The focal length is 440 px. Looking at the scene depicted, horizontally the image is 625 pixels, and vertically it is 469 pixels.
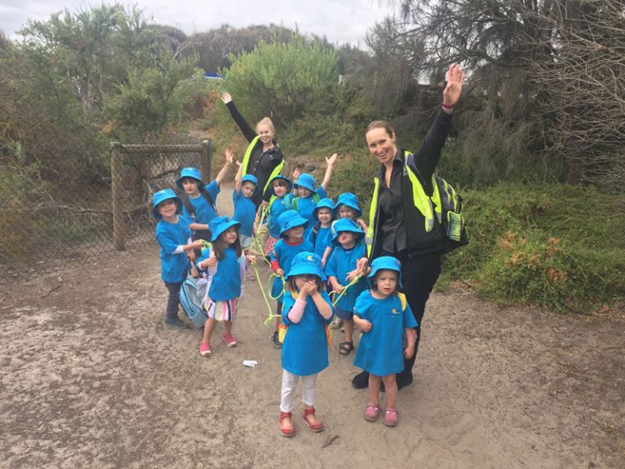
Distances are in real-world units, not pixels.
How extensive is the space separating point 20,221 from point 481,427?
20.5ft

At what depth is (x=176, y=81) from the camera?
9234 millimetres

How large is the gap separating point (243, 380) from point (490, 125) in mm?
6168

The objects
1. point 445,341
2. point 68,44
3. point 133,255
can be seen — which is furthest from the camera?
point 68,44

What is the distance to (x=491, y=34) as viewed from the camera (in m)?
7.47

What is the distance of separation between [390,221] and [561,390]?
2.26 meters

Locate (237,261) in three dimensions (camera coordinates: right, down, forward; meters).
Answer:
(-0.68, 0.25, 3.95)

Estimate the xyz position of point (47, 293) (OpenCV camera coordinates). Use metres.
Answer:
(-3.20, 0.71, 5.26)

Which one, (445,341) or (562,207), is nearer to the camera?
(445,341)

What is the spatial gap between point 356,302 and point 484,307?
2972 millimetres

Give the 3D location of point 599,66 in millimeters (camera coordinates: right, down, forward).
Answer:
(3532, -2069, 5363)

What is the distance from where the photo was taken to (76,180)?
7.70m

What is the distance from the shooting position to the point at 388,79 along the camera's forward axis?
9.10 metres

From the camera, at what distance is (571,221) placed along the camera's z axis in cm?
684

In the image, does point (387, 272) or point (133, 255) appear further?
point (133, 255)

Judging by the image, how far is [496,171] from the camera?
26.5 ft

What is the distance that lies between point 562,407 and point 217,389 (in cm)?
287

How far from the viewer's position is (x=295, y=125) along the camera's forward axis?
14094mm

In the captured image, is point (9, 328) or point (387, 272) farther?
point (9, 328)

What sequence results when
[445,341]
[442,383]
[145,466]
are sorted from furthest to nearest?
[445,341] > [442,383] > [145,466]

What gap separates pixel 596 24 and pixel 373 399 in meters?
4.95

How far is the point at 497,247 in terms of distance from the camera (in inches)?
246

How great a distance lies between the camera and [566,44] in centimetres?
554
